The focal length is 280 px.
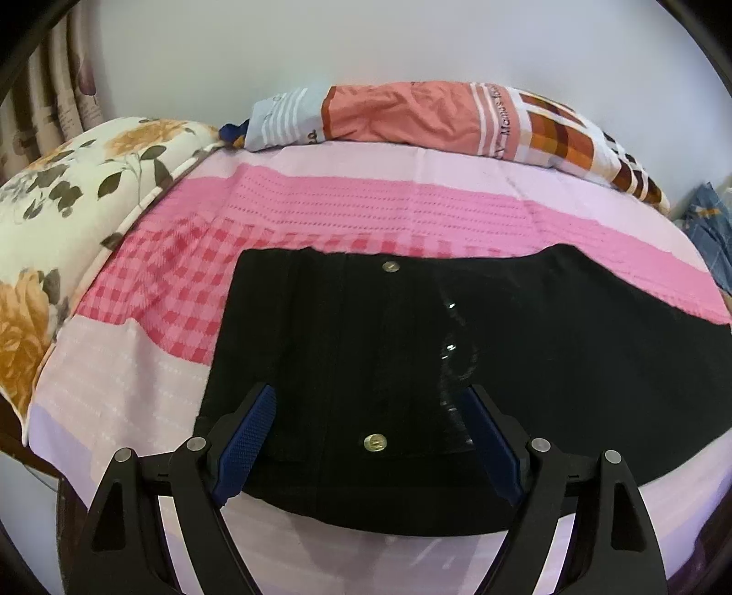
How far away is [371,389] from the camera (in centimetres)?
14.7

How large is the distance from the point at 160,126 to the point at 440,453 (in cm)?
65.4

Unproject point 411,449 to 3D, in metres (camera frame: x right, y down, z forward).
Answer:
(0.023, 0.073, 0.133)

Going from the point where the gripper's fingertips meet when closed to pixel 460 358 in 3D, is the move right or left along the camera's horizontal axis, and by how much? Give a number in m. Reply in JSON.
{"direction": "right", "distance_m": 0.057}

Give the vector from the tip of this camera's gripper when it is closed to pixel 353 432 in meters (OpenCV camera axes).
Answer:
(-0.007, 0.029, 0.005)

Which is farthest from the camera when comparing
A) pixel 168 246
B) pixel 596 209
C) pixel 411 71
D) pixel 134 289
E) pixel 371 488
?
pixel 411 71

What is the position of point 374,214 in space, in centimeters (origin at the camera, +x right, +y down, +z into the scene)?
(0.8, -10.2, 29.1)

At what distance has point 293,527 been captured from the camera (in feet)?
0.381

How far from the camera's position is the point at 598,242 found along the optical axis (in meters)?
0.277

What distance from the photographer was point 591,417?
140mm

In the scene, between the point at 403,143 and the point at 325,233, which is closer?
the point at 325,233

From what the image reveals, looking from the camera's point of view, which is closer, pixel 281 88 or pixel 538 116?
pixel 538 116

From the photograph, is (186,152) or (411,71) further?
(411,71)

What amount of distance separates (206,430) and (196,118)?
29.75 inches

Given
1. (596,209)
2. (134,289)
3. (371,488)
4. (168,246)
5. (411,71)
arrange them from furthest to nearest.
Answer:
(411,71), (596,209), (168,246), (134,289), (371,488)

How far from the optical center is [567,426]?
0.455ft

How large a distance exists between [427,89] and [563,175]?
1.010ft

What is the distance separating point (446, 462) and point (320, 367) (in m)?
0.087

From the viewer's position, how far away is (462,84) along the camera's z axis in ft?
1.256

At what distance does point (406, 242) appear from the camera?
249 millimetres

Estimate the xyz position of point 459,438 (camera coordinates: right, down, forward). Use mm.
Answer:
(51, 71, 137)

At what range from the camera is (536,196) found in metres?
0.338

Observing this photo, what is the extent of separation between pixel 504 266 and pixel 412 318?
0.110 meters

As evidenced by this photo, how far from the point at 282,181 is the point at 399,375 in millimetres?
316

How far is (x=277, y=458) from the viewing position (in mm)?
121

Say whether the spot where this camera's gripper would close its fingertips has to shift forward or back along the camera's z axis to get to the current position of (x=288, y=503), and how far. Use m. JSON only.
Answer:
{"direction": "back", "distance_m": 0.019}

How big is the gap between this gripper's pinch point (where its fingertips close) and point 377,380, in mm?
21
